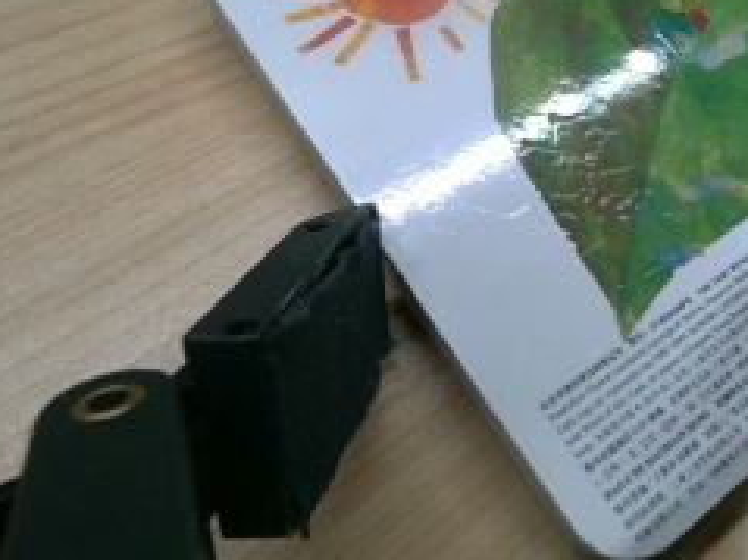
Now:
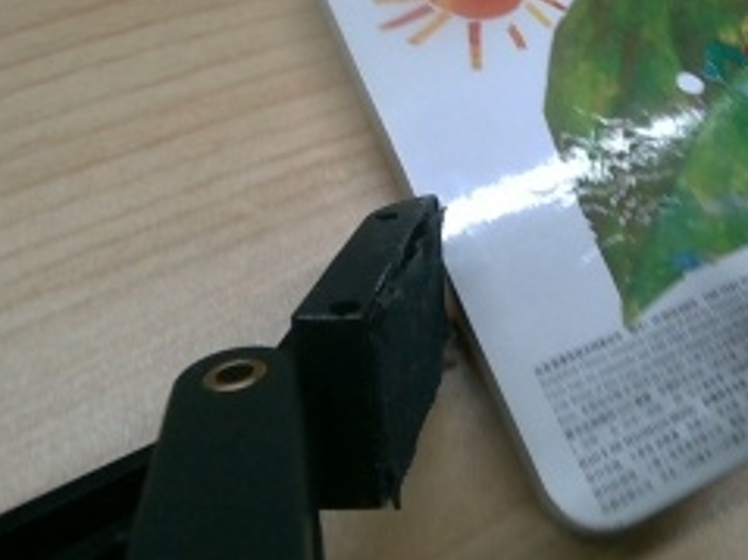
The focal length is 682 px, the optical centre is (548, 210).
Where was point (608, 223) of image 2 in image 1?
moved
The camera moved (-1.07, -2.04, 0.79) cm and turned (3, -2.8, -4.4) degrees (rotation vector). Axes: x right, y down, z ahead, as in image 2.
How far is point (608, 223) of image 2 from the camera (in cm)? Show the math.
Match in image 1: it moved, so can't triangulate
Depth by eye ≈ 10.3 cm
